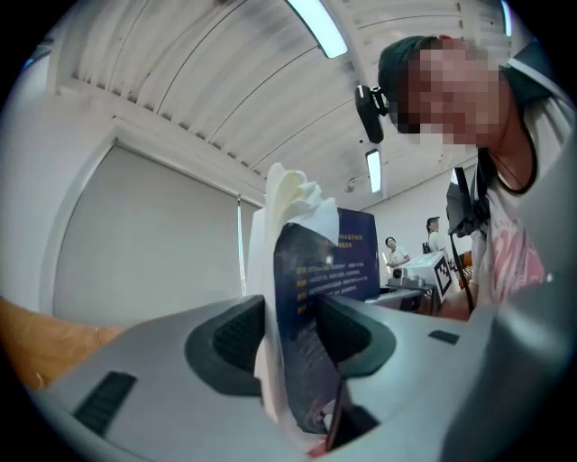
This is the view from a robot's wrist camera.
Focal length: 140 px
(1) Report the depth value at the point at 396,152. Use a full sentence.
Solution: From the lens, the point at 396,152 is about 174 centimetres away.
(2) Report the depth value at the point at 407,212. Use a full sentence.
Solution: From the lens, the point at 407,212 is about 272 centimetres away.
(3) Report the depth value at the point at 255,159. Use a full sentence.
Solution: From the lens, the point at 255,159 is about 173 centimetres away.
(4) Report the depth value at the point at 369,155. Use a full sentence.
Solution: From the lens, the point at 369,155 is about 149 centimetres away.
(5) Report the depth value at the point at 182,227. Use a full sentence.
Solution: From the lens, the point at 182,227 is about 108 centimetres away.
